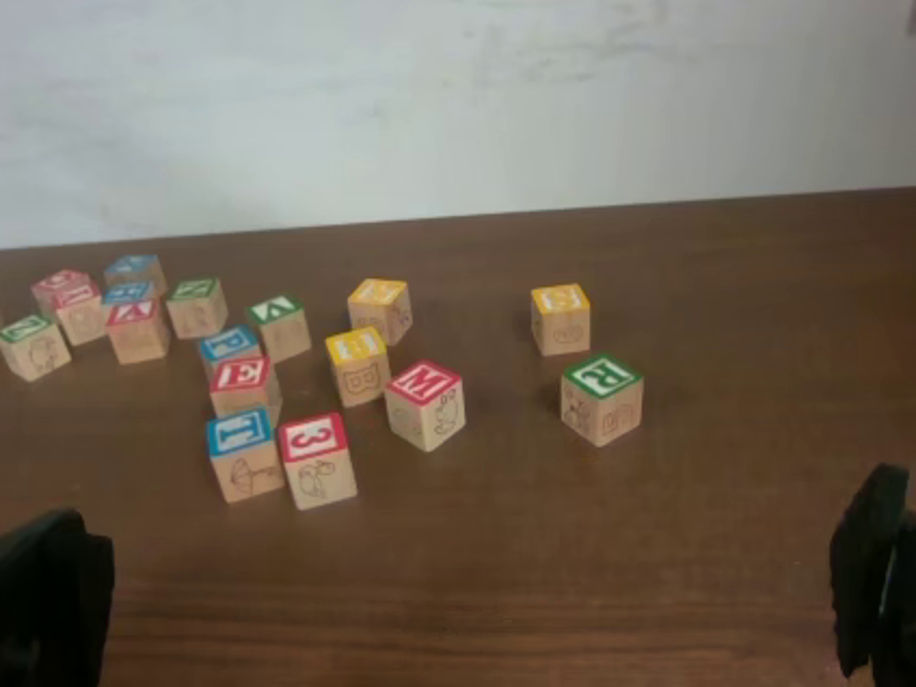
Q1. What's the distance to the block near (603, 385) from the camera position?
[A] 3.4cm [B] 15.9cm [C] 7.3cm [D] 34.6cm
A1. [D]

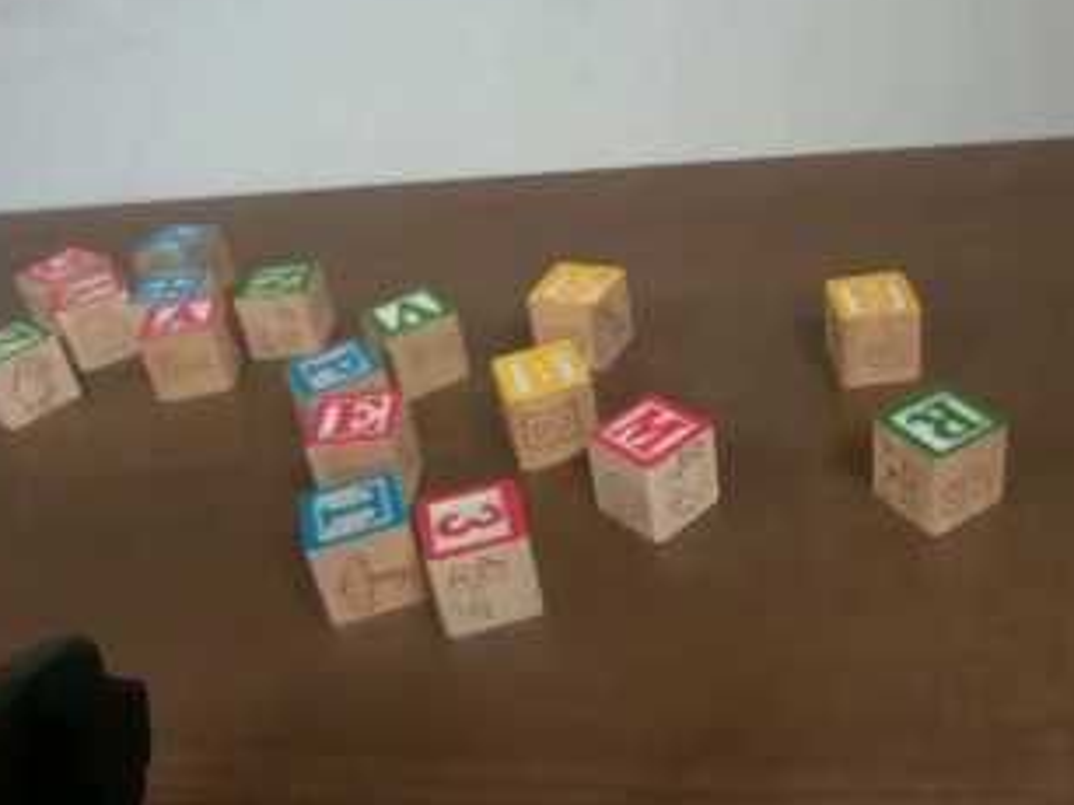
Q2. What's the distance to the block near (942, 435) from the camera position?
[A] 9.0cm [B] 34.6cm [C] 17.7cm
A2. [B]

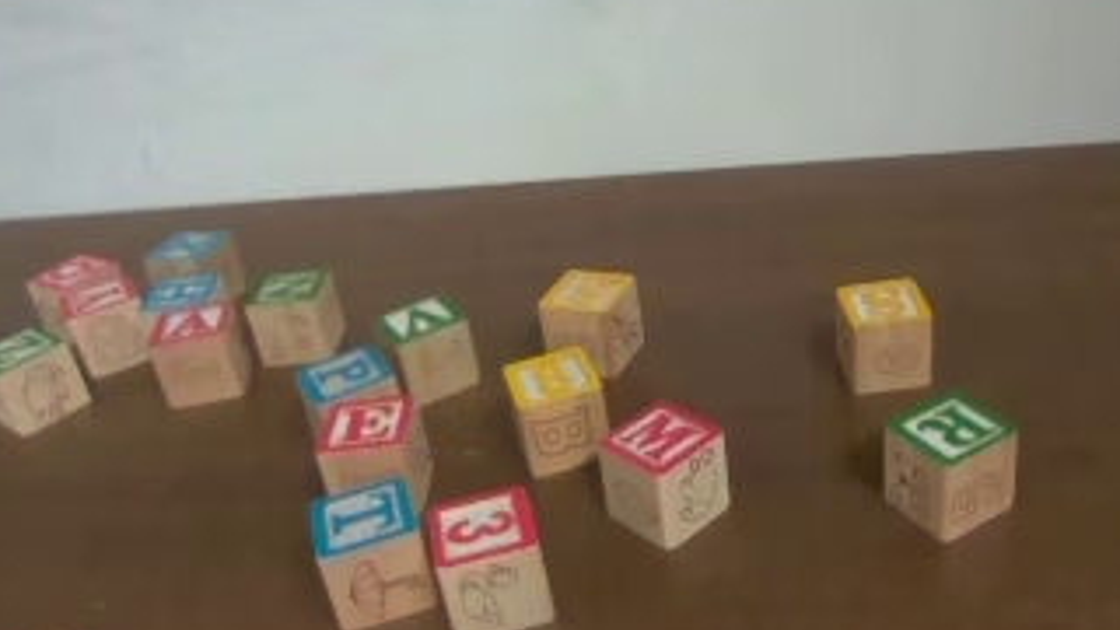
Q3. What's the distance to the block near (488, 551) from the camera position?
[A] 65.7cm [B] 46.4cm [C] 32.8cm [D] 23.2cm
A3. [C]

